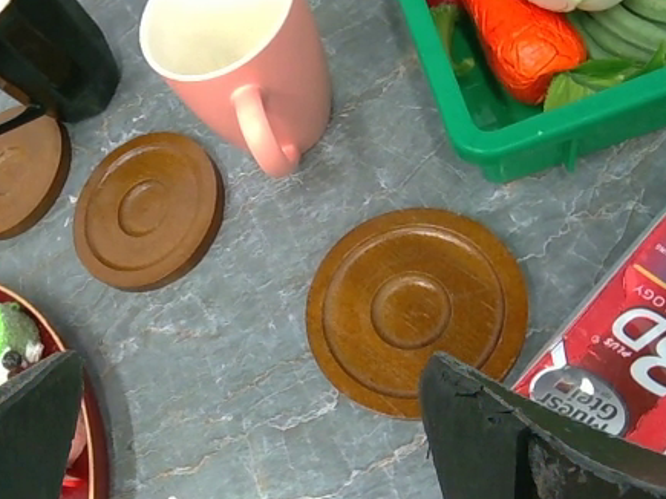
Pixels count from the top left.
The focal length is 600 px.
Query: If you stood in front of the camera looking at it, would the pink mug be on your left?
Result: No
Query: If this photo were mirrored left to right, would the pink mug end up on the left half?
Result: No
